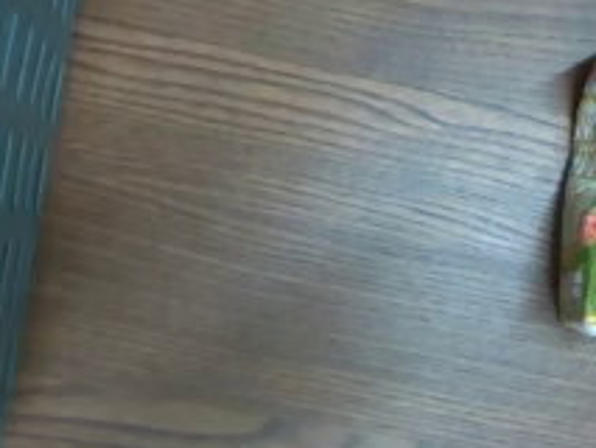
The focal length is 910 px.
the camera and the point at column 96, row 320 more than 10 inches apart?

yes

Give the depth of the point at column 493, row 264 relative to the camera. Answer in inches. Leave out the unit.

17

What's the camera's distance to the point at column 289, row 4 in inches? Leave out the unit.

17

